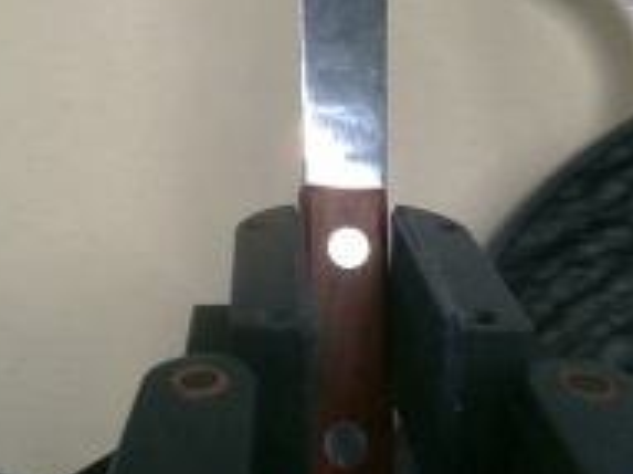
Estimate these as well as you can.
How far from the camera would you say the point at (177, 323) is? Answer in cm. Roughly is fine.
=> approx. 16 cm
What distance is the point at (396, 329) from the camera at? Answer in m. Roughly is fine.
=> approx. 0.09 m
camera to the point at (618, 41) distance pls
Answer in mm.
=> approx. 171 mm
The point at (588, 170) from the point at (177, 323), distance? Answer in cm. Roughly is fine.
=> approx. 9 cm
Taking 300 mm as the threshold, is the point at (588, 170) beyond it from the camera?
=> nope
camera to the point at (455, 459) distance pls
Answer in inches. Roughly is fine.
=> approx. 3 in
